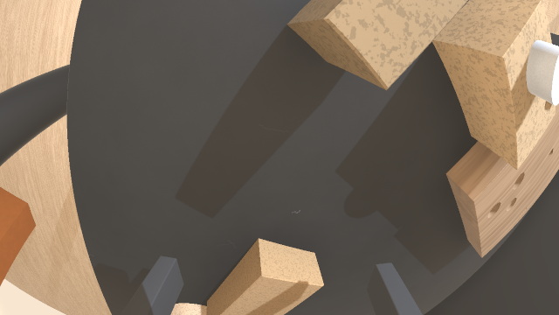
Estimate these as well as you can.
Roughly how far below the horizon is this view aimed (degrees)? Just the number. 59
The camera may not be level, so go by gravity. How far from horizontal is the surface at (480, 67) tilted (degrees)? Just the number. 90
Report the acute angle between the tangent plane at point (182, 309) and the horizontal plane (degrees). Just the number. 87
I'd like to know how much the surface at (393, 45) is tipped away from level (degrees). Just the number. 0
